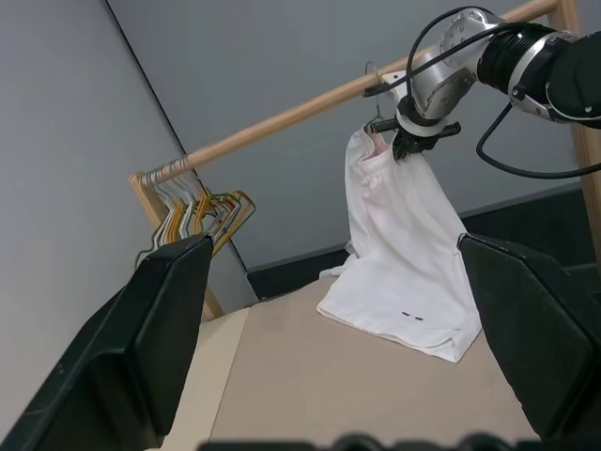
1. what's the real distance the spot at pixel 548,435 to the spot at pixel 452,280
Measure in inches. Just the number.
19.5
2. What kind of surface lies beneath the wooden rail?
It is a plain, flat beige tabletop.
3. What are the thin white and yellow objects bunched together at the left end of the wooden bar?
They are clothes hangers.
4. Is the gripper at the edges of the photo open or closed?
Wide open.
